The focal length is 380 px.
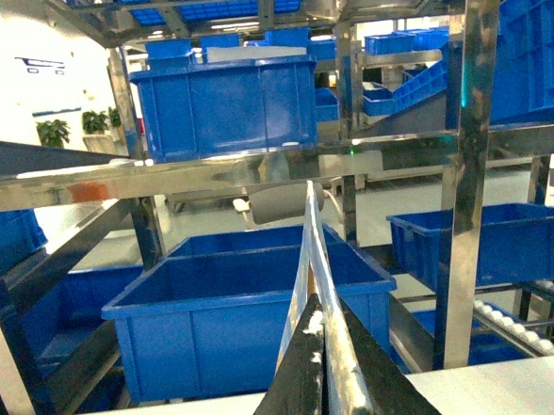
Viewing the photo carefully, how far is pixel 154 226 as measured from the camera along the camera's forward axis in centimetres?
118.3

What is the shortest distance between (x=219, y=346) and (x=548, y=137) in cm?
53.9

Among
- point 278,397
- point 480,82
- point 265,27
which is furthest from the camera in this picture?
point 265,27

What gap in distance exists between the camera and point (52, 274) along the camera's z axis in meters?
0.734

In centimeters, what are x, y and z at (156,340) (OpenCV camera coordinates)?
(-18.9, 21.0, 59.8)

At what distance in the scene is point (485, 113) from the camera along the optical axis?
0.436 meters

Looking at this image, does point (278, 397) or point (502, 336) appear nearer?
point (278, 397)

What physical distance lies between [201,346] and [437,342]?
1.205 feet

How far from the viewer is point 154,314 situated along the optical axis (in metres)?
0.591

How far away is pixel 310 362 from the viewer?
71 mm

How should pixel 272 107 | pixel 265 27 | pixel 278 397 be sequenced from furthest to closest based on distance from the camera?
pixel 265 27 → pixel 272 107 → pixel 278 397

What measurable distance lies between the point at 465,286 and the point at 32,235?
0.817 m

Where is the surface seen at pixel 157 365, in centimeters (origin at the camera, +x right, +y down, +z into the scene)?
(-19.0, 25.4, 60.3)

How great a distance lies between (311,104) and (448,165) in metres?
0.324

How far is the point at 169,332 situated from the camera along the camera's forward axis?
23.46 inches

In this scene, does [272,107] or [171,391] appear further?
[272,107]

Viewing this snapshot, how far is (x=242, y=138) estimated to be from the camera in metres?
0.735

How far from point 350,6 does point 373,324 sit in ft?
2.640

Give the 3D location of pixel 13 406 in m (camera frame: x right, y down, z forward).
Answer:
(-0.378, 0.287, 0.547)

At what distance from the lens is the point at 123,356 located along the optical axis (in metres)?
0.605

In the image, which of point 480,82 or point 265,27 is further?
point 265,27

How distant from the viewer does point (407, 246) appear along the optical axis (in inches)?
43.67
